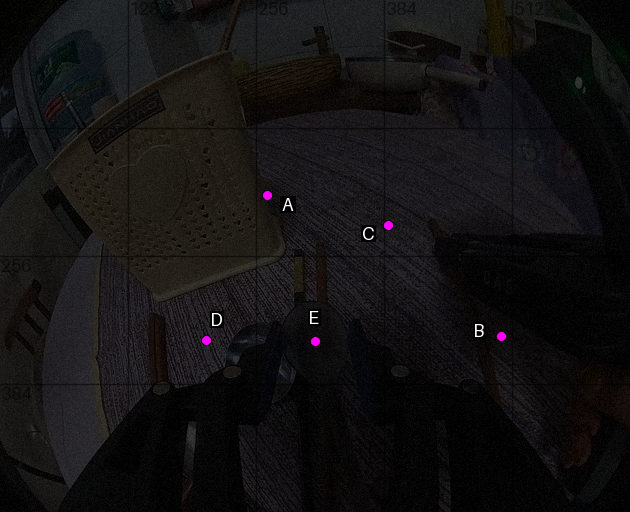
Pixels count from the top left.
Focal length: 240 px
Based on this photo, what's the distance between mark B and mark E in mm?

118

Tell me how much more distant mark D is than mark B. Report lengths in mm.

36

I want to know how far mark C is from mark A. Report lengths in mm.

136

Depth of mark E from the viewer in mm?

113

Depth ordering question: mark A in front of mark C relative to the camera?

No.

